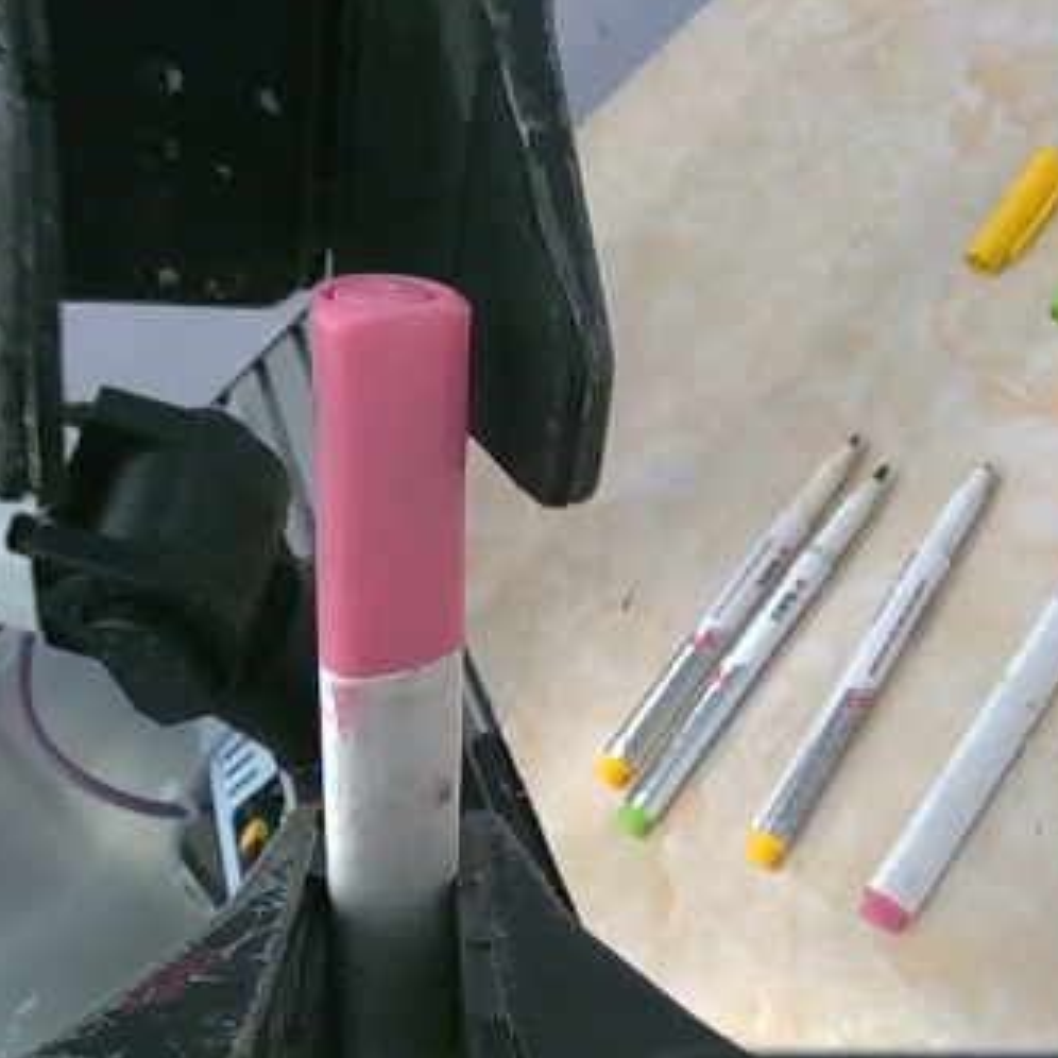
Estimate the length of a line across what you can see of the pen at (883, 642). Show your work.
True span ≈ 12.9 cm
Edge pixels: (755, 863), (987, 466)
Span in pixels = √((987 - 755)² + (863 - 466)²) = 460 px
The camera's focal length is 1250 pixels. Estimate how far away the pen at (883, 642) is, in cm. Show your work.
Depth = focal length · true span / span in pixels = 1250 · 12.9 / 460 = 35.1 cm
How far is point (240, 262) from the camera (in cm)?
16.1
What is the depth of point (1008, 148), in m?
0.410
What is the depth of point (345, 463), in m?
0.095
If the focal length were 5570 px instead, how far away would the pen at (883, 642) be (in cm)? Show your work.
Depth = focal length · true span / span in pixels = 5570 · 12.9 / 460 = 156.2 cm
